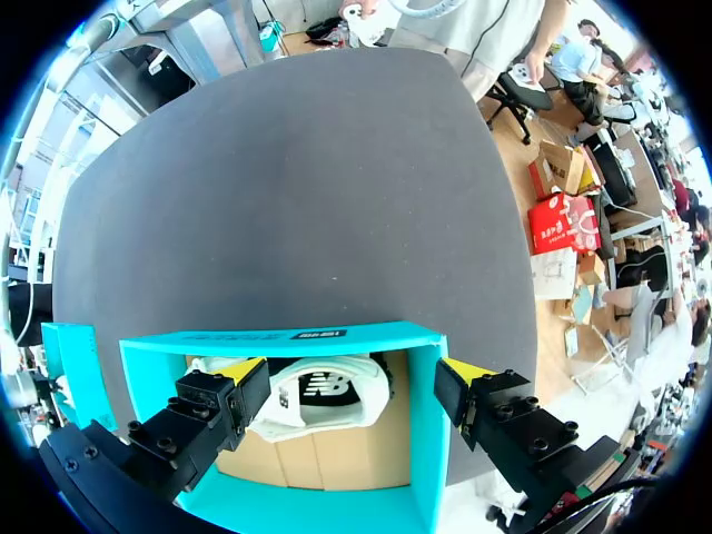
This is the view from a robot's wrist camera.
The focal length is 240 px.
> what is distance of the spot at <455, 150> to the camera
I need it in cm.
35 cm
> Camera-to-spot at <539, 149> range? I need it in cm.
118 cm
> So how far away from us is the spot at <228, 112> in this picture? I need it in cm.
37 cm
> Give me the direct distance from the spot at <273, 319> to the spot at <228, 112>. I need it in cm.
44 cm
